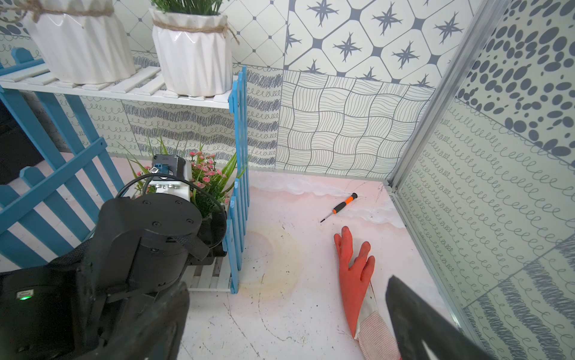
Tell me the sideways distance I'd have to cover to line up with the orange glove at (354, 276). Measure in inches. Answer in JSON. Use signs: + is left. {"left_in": -5.0}
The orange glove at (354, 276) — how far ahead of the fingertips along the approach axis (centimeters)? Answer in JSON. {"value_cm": 19.3}
